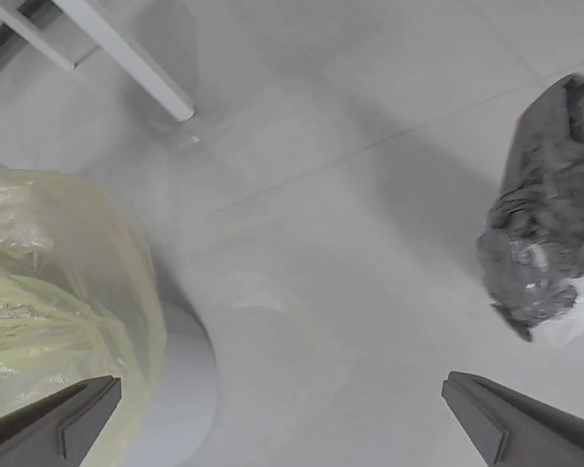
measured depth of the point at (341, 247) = 33.8 cm
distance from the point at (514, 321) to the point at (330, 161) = 24.0 cm
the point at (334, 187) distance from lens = 36.0 cm
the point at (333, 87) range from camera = 40.2 cm
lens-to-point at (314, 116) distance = 39.8 cm
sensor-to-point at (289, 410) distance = 30.6 cm
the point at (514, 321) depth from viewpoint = 20.1 cm
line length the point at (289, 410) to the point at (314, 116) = 31.5 cm
